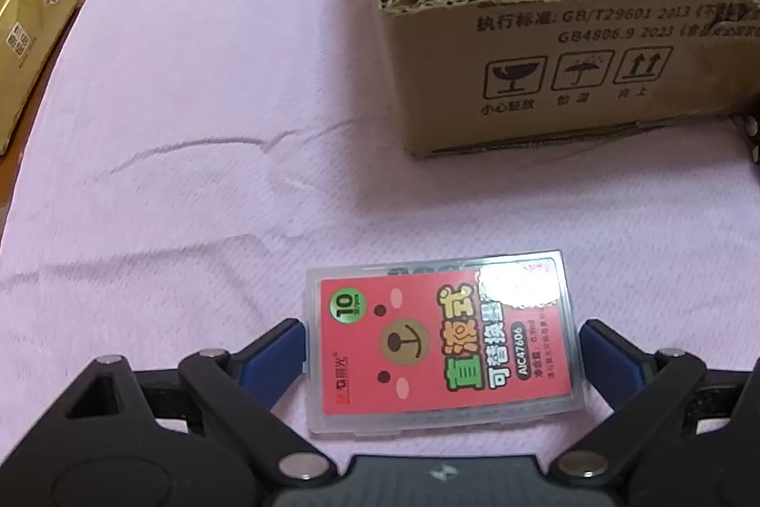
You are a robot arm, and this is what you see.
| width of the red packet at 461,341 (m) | 0.050 |
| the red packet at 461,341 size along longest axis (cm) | 8.2 |
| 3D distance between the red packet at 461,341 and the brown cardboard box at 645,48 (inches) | 4.4 |
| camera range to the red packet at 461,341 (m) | 0.138 |
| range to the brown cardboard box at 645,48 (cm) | 14.3 |
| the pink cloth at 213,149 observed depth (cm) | 18.7 |
